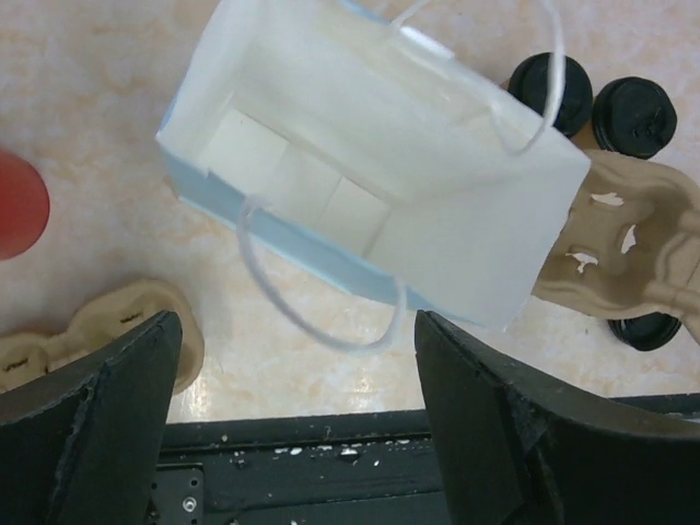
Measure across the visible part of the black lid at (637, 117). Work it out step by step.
True size ≈ 8.9 cm
Endpoints: (594, 106), (675, 127)
Size in pixels = √((675 − 594)² + (127 − 106)²) = 84 px
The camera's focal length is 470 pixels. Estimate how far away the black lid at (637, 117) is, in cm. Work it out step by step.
Depth = focal length × true size / size in pixels = 470 × 8.9 / 84 = 49.8 cm
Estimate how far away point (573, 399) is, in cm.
8.1
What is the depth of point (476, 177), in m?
0.33
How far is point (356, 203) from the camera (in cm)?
50.4
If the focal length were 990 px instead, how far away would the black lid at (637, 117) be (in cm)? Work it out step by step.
Depth = focal length × true size / size in pixels = 990 × 8.9 / 84 = 104.9 cm
